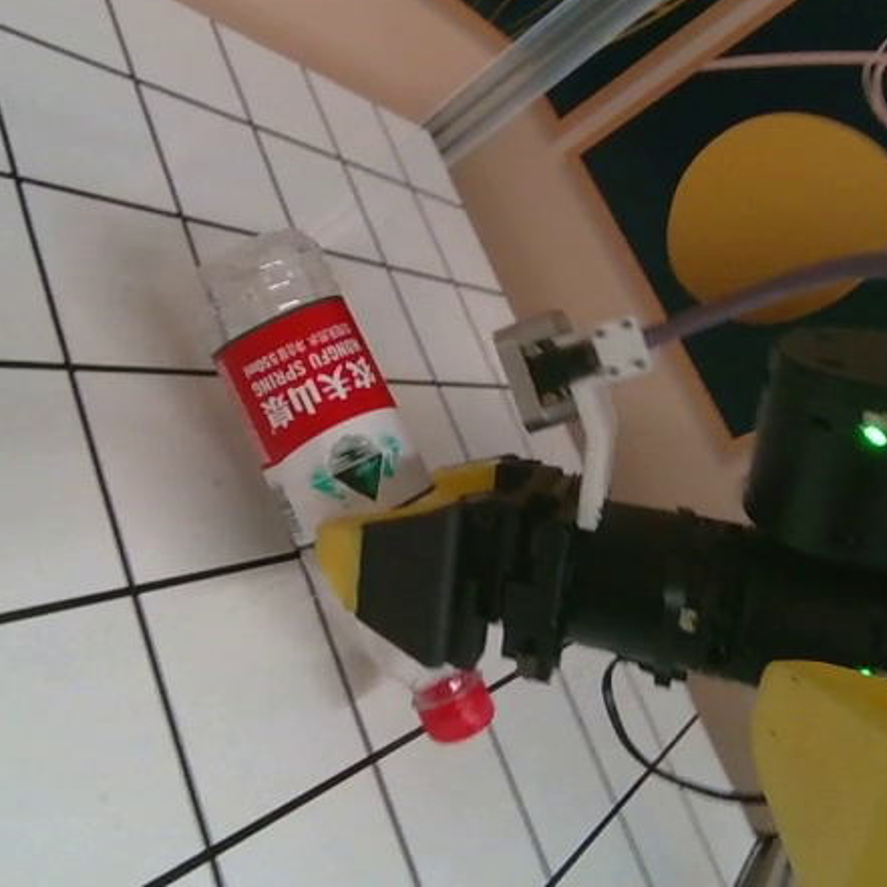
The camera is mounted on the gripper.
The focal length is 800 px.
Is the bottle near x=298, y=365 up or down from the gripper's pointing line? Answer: Down.
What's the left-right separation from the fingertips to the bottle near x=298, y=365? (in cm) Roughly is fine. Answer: 2 cm to the left.
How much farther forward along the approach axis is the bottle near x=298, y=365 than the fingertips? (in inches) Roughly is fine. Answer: 9 in.
